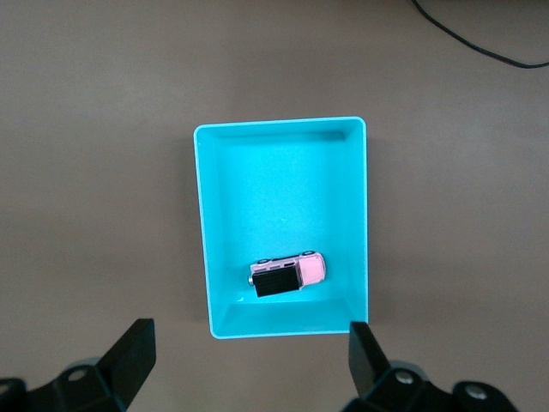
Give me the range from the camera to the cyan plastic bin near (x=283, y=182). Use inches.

22.4 inches.

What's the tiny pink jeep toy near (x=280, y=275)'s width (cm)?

5.5 centimetres.

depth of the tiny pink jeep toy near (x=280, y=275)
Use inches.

21.2 inches.

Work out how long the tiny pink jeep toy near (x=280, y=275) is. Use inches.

5.1 inches.

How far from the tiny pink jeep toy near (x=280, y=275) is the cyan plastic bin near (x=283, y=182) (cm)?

15.5 centimetres.

